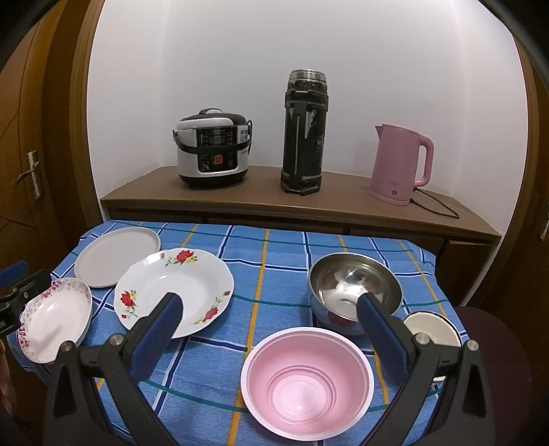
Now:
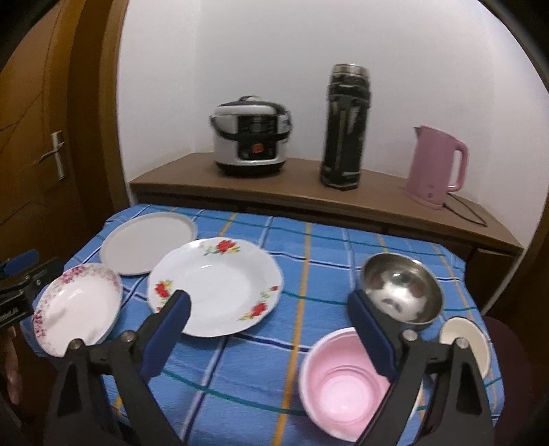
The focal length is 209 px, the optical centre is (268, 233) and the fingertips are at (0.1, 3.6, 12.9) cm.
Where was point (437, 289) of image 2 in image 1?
[395, 285]
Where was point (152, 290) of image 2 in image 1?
[118, 300]
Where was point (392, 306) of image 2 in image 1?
[348, 305]
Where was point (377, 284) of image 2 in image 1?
[330, 284]
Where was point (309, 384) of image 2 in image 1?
[251, 384]
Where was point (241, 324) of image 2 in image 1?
[194, 327]
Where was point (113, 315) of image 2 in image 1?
[85, 325]
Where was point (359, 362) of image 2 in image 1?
[312, 361]
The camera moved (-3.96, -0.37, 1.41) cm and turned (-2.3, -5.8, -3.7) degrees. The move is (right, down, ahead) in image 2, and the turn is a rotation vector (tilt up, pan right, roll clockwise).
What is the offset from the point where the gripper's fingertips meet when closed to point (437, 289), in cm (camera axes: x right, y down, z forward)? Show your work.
Same point in image 1: (395, 285)
Lens distortion: too large to triangulate
Depth by eye ≈ 20.5 cm
Right of the camera ≈ 22.7 cm
Down from the camera ≈ 7.5 cm
From the fingertips = (right, down, depth) − fingertips = (22.7, 7.5, 20.5) − (0.1, 3.6, 12.9) = (22.6, 3.9, 7.6) cm
Would the fingertips close on that exact spot? no
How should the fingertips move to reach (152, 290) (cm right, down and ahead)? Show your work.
Same point in image 1: (118, 300)
Lens distortion: too large to triangulate
Depth by eye ≈ 23.1 cm
Right of the camera ≈ -14.8 cm
Down from the camera ≈ 7.2 cm
From the fingertips = (right, down, depth) − fingertips = (-14.8, 7.2, 23.1) − (0.1, 3.6, 12.9) = (-14.9, 3.6, 10.2) cm
Would the fingertips close on that exact spot? no
